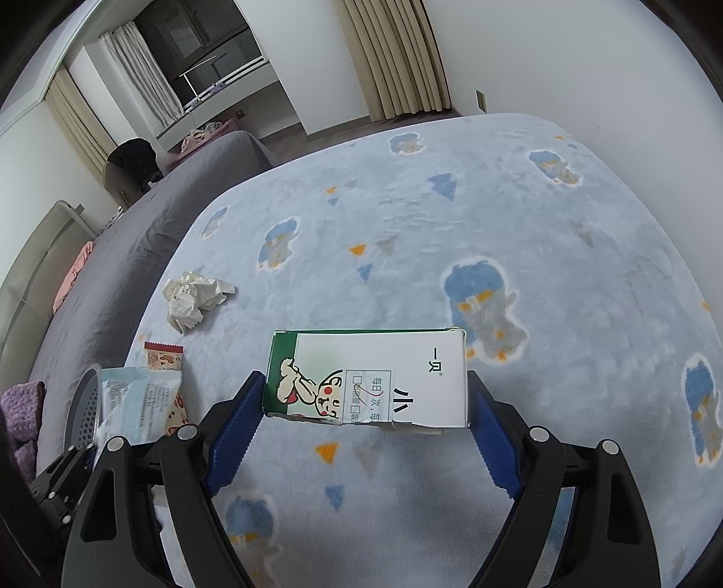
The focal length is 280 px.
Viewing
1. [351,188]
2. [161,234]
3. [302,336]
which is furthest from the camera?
[161,234]

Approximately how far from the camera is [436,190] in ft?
0.885

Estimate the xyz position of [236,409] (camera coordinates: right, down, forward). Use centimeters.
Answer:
(-4.3, 3.4, 8.3)

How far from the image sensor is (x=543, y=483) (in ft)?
0.162

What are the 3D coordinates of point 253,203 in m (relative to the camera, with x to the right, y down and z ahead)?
(-0.177, -0.171, 0.403)

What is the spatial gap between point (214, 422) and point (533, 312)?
0.191 m

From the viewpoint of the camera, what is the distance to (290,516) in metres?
0.140

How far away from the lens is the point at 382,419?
9.2cm

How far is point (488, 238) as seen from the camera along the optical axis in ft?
0.698

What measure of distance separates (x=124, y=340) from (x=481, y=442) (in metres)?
0.740

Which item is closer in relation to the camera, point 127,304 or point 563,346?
point 563,346

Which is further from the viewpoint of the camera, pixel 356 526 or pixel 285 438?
pixel 285 438

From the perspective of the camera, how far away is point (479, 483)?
12.1 centimetres

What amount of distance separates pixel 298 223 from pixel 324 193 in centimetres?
6.1

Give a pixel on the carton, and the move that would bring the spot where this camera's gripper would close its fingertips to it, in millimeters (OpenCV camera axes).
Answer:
(366,376), offset (0, -12, -28)

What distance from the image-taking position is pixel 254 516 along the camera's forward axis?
14.4cm

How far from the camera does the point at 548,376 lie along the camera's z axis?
14.0 centimetres

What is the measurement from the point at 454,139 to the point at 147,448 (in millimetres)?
439
